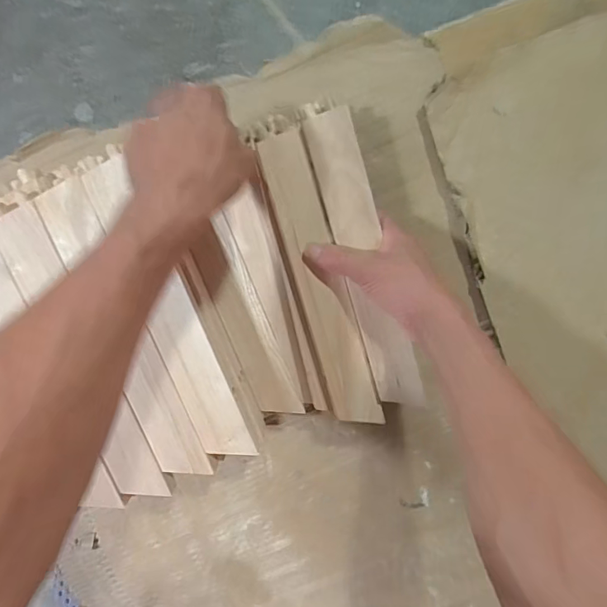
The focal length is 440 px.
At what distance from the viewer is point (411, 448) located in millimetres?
506

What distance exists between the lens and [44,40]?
0.556 meters

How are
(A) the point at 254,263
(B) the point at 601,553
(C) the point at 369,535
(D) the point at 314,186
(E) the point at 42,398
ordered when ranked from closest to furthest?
1. (E) the point at 42,398
2. (B) the point at 601,553
3. (D) the point at 314,186
4. (A) the point at 254,263
5. (C) the point at 369,535

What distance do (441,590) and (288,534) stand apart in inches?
7.63

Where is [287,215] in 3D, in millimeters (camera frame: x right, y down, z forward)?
(-15, -81, 405)

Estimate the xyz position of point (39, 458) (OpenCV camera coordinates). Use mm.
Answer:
(-115, 67, 192)

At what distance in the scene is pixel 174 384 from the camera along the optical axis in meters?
0.400

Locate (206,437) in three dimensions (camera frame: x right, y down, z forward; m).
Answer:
(-0.090, 0.124, 0.410)

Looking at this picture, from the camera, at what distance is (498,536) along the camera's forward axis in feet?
0.871

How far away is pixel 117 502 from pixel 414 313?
1.072 feet

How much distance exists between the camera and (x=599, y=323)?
48.4cm

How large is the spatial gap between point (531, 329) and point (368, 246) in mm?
217

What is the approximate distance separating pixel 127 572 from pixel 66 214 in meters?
0.420

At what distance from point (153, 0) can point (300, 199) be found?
14.63 inches

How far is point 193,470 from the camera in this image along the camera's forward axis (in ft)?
1.354

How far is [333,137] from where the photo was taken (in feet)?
1.297

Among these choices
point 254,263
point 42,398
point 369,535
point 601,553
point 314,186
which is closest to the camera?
point 42,398

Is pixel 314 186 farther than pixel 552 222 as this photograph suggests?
No

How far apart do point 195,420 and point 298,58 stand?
374 millimetres

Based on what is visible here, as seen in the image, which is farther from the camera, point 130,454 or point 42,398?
point 130,454

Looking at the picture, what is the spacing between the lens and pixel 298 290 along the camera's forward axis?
0.418 metres

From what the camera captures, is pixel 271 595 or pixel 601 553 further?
pixel 271 595

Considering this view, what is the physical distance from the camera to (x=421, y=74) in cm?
45.8
